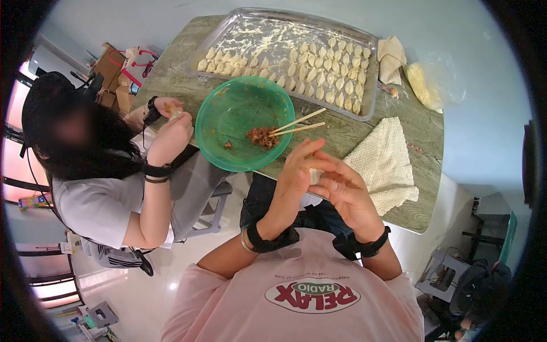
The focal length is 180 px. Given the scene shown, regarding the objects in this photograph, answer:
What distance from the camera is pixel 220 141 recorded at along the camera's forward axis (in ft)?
1.49

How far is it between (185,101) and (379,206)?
65.8 centimetres

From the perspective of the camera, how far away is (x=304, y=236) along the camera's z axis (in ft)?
1.19

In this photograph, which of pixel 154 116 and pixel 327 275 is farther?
pixel 154 116

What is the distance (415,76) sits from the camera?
386mm

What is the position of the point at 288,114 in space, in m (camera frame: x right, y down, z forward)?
(0.041, -0.112, 0.382)

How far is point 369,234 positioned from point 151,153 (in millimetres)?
422

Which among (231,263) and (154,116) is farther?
(154,116)

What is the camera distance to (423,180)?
0.38 meters

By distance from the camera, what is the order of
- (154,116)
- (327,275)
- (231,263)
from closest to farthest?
(327,275) → (231,263) → (154,116)

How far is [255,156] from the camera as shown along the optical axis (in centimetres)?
44.5

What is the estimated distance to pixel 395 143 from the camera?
400 mm

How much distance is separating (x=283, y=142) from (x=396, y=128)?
34.5 cm

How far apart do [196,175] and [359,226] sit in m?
0.56

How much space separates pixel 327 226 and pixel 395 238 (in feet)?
3.65

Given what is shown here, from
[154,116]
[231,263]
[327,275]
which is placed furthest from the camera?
[154,116]

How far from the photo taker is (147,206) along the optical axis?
294 mm

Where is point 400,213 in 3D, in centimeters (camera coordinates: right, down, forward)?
(36.4, 13.8, 37.4)

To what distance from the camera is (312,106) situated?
446 millimetres

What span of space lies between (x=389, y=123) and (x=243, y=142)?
0.42 metres

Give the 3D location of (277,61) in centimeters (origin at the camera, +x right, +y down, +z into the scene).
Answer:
(2.5, -32.3, 48.3)

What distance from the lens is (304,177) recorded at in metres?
0.22
